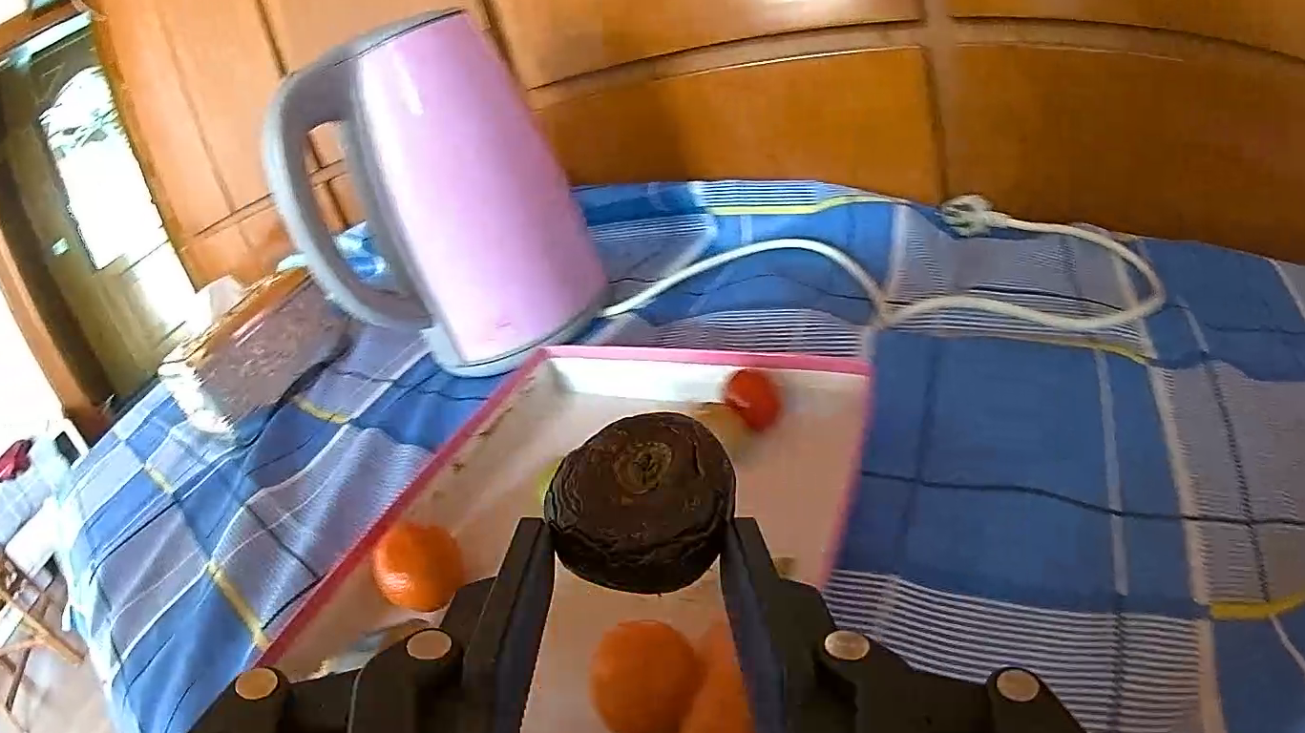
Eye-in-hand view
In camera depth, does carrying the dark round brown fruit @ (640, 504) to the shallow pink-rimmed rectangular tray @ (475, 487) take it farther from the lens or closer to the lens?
farther
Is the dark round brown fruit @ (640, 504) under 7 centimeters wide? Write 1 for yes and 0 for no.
1
